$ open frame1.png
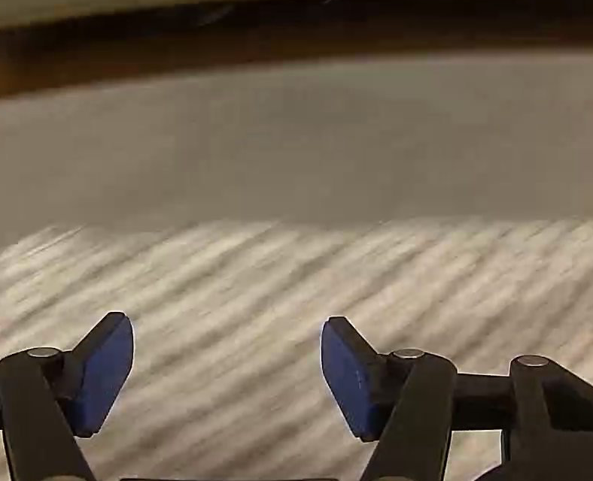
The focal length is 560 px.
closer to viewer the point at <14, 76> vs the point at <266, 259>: the point at <266, 259>
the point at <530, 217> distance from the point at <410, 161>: 72 mm
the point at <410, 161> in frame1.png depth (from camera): 298 mm
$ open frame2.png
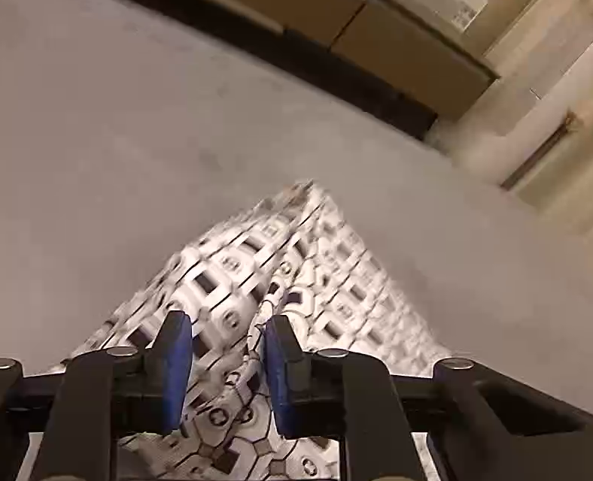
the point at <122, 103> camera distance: 300 mm
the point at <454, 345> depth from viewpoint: 356 mm
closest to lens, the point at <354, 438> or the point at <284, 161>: the point at <354, 438>
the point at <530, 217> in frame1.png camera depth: 266 mm
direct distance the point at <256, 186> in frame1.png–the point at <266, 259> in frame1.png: 49 mm
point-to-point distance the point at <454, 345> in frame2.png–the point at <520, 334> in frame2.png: 117 mm
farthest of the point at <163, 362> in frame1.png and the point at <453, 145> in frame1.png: the point at <453, 145> in frame1.png
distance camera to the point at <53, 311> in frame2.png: 191 mm
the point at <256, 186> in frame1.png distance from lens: 286 mm
